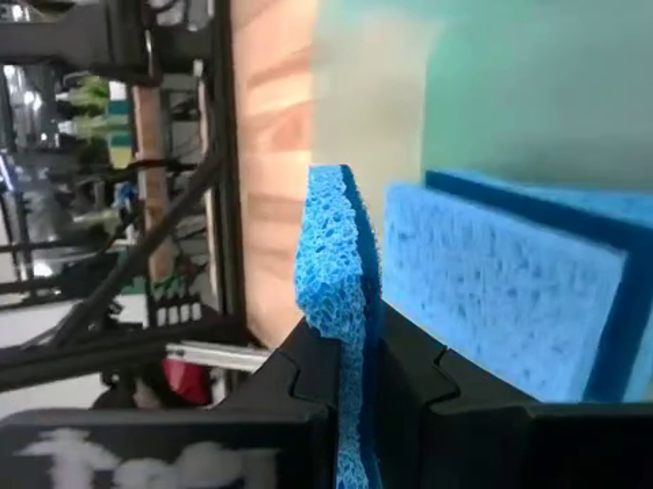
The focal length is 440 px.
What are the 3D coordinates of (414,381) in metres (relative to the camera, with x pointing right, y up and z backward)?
(0.013, -0.020, -0.066)

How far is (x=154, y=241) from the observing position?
20.66 inches

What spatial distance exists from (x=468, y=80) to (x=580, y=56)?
0.057 meters

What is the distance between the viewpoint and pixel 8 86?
3963 mm

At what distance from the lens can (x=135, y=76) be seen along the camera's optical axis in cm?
49.5

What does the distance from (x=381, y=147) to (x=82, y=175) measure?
4.686 feet

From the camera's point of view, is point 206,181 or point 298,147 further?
point 206,181

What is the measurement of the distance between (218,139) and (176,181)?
105.0cm

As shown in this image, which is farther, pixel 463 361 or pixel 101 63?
pixel 101 63

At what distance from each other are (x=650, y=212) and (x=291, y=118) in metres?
0.313

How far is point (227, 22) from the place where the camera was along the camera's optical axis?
1.723 feet

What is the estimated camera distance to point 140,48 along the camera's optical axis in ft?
1.569

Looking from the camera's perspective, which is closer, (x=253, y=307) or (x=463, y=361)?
(x=463, y=361)

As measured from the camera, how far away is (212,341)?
573 millimetres

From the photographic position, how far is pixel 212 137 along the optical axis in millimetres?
551

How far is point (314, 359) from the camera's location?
71 millimetres

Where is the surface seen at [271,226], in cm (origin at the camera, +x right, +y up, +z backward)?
(-6.0, 2.0, -48.3)
